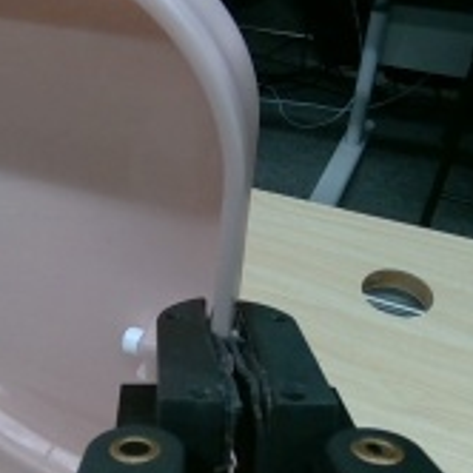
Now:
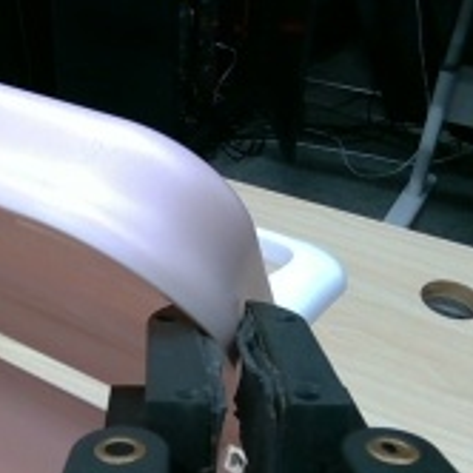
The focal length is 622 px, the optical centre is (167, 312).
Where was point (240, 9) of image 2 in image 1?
out of view
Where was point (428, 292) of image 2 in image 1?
[371, 283]
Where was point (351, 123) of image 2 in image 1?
[285, 71]
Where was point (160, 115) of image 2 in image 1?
hidden
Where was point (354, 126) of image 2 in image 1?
[288, 74]
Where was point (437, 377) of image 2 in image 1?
[385, 393]
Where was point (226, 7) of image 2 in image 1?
out of view
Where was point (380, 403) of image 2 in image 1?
hidden
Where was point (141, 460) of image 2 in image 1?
on the gripper
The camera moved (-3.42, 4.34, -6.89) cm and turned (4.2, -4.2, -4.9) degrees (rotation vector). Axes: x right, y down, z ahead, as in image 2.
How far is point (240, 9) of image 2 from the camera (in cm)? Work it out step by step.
Same point in image 1: out of view, so can't triangulate
Estimated depth ≈ 192.7 cm
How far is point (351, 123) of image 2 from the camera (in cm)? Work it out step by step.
Same point in image 1: (285, 71)
Lens distortion: small
Without the rotation = (285, 71) rotated by (-4.2, 4.2, 4.9) degrees = (348, 131)
Parallax in y = 131 − 123 = 8 px, too small to triangulate
Estimated depth ≈ 216.0 cm
